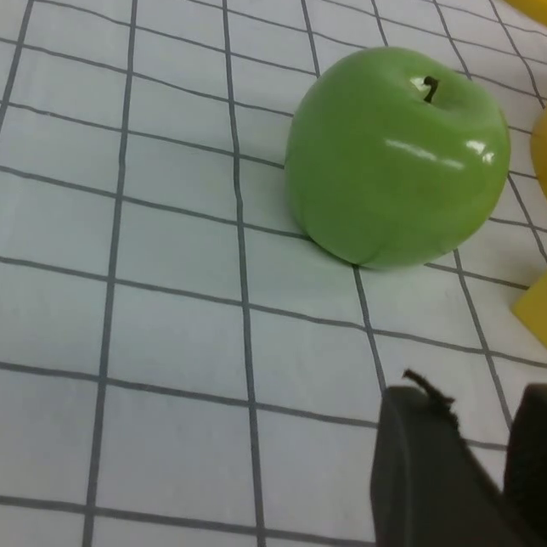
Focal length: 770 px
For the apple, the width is 7.6cm.
